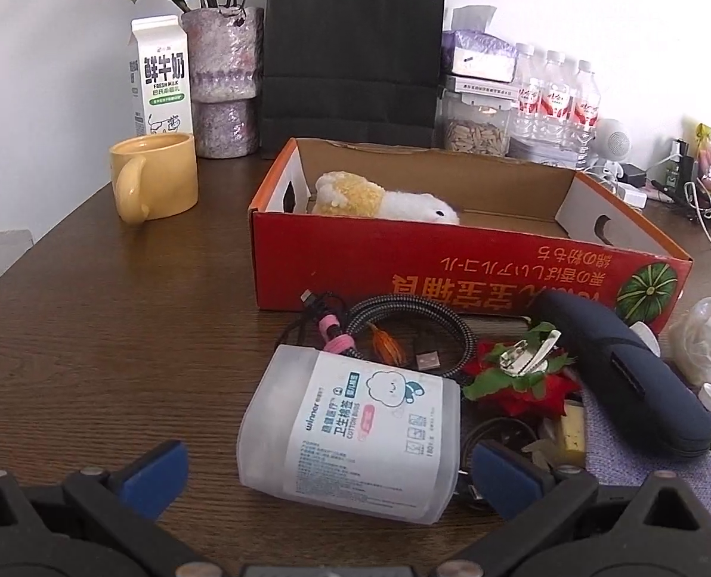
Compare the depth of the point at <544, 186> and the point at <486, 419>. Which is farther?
Probably the point at <544, 186>.
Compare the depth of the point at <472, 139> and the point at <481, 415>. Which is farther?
Probably the point at <472, 139>.
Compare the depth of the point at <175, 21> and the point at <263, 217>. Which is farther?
Probably the point at <175, 21>.
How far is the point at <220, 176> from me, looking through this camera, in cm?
Approximately 57.4 cm.
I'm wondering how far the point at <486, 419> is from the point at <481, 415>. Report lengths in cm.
Somewhere around 0.5 cm.
